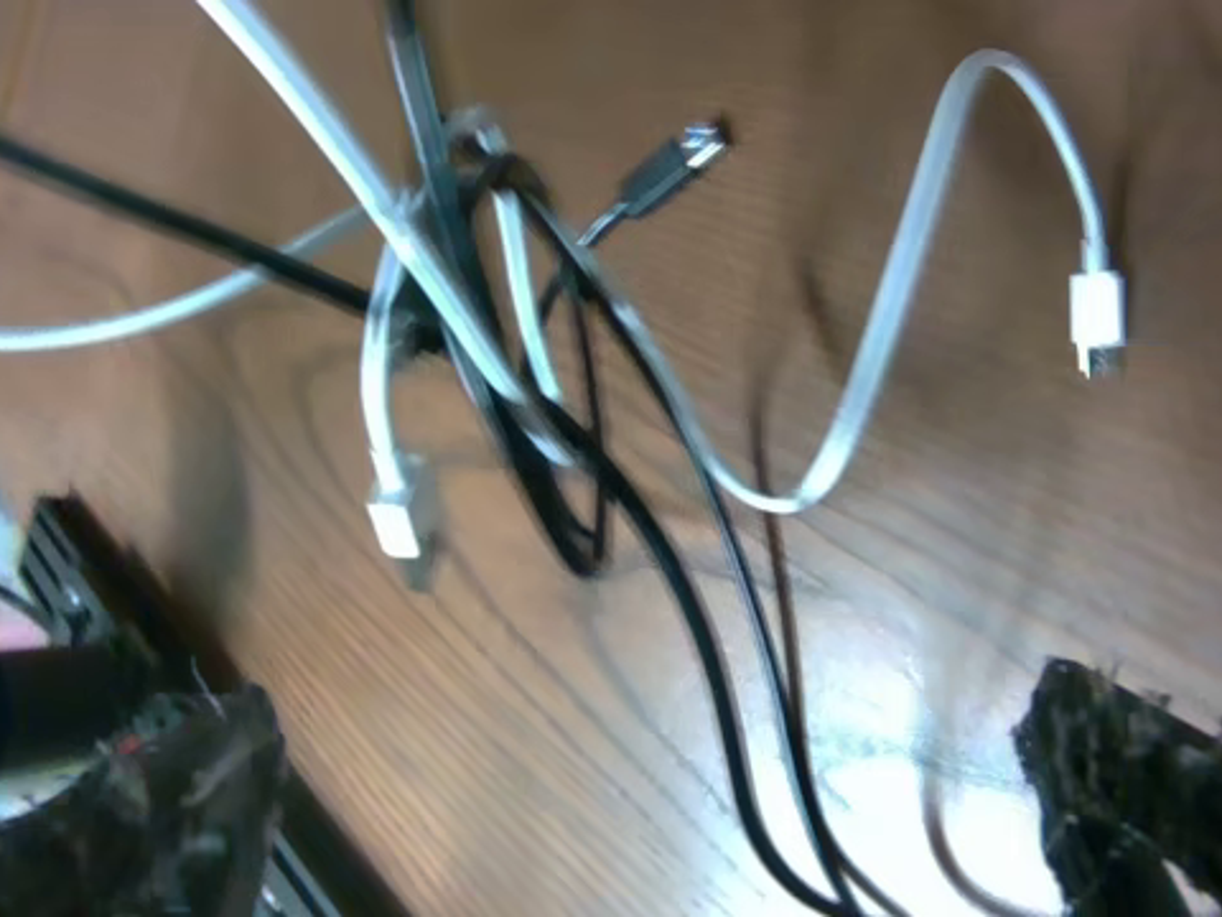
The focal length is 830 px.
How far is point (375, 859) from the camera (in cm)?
33.9
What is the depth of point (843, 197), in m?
0.242
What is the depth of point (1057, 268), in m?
0.206
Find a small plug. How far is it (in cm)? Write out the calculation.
Position in the image: (1093, 284)
Opposite edges: (1097, 271), (1097, 375)
Size in pixels = 375 - 271 = 104 px
Real size ≈ 2.5 cm
Depth = focal length · real size / size in pixels = 830 · 2.5 / 104 = 20.0 cm
